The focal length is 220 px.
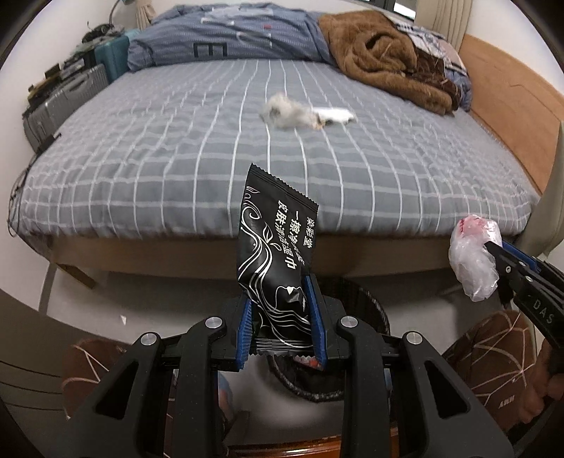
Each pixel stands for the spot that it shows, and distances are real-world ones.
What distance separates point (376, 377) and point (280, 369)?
0.400 meters

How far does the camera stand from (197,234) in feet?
0.932

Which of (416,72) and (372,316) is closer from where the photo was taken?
(372,316)

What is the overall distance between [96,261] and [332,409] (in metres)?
0.780

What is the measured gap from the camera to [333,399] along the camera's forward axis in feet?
1.082

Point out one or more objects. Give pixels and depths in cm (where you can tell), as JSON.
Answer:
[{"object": "black trash bin", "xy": [367, 317]}, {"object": "white tissue", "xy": [335, 115], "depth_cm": 38.7}, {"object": "black wet-wipe packet", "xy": [277, 247], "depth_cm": 11.0}]

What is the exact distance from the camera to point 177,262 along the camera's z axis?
0.386 meters

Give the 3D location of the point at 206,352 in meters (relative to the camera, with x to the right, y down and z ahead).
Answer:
(-0.024, 0.040, 0.060)

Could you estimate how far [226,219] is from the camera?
0.273 metres

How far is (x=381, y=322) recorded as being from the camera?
1.432ft

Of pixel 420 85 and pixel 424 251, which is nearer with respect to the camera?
pixel 424 251

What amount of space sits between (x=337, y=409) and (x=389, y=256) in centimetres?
52.7

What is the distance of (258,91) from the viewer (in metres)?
0.452

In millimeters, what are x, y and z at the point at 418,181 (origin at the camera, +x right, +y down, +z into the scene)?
(235, -85, 307)

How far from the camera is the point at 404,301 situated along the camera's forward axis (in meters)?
0.714

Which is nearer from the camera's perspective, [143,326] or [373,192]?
[373,192]

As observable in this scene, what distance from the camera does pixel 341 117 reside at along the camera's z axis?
38.7 centimetres

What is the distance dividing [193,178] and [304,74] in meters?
0.644
